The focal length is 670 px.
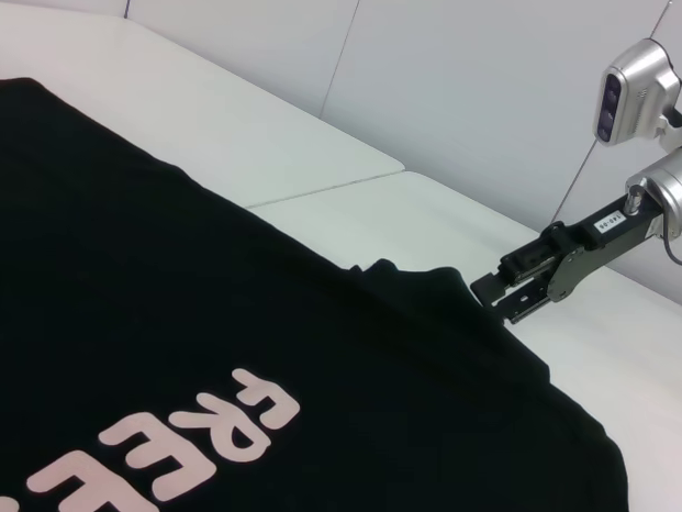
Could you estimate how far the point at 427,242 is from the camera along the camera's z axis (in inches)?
26.76

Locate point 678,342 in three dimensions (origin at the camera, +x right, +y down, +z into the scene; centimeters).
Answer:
(33.3, 8.5, 67.4)

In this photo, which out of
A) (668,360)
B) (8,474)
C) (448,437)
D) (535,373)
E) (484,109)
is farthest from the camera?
(484,109)

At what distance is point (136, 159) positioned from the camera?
23.17 inches

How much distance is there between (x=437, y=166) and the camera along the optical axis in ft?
2.957

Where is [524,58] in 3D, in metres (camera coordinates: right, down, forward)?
(0.222, -0.239, 0.822)

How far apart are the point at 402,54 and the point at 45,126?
0.479 m

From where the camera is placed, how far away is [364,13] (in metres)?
0.895

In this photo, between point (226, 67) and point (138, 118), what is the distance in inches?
13.48

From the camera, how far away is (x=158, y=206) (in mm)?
528

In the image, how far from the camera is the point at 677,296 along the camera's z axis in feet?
2.670

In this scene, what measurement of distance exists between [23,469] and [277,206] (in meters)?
0.379

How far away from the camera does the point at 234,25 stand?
3.219 feet

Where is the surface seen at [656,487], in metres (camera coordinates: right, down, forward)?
(0.202, 0.148, 0.436)

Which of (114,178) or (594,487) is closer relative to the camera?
(594,487)

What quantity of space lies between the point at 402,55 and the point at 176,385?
0.649 meters

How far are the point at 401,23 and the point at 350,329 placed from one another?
0.548 meters

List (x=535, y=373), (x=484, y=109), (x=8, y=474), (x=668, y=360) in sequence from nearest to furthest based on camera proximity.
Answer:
(x=8, y=474), (x=535, y=373), (x=668, y=360), (x=484, y=109)

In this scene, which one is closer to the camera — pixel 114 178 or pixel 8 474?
pixel 8 474

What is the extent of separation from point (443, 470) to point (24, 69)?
0.590m

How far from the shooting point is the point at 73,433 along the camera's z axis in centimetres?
30.5

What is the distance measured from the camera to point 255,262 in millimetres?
503

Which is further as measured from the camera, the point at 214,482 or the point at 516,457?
the point at 516,457
